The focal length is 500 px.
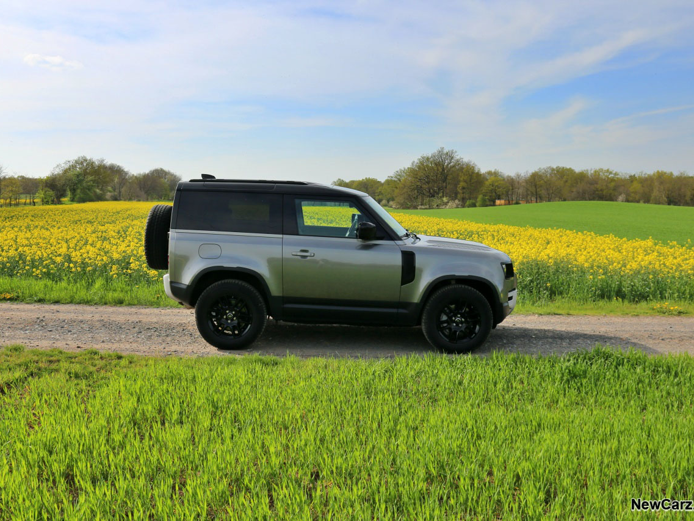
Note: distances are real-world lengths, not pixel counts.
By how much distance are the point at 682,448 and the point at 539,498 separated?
1.35 m

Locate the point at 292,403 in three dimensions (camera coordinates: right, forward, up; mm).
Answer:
(-475, 4341, -1247)

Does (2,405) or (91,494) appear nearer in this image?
(91,494)

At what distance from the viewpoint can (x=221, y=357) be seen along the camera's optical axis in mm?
5992

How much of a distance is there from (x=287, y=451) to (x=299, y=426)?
42cm

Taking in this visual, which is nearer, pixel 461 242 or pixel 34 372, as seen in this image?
pixel 34 372

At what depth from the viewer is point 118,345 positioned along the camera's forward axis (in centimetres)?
675

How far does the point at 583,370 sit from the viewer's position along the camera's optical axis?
5.30m

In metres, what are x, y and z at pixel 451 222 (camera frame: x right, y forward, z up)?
(5.67, 27.29, 2.06)

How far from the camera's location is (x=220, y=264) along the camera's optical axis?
21.4 ft

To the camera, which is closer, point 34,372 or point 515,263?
point 34,372

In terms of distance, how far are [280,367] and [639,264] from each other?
10356mm

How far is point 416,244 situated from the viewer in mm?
6630

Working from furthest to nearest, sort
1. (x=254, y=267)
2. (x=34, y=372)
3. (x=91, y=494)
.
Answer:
(x=254, y=267) > (x=34, y=372) > (x=91, y=494)

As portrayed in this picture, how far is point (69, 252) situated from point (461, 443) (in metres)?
12.5

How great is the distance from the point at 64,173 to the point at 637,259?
7935 centimetres

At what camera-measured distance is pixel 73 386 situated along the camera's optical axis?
4.83m

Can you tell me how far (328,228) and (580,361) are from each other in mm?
3527

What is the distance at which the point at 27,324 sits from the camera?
786cm

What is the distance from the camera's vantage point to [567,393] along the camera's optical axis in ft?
15.6

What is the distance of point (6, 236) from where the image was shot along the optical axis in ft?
50.6

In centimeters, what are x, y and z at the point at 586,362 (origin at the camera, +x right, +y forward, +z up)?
(263, 555, -112)

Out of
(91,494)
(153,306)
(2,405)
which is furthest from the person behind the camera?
(153,306)
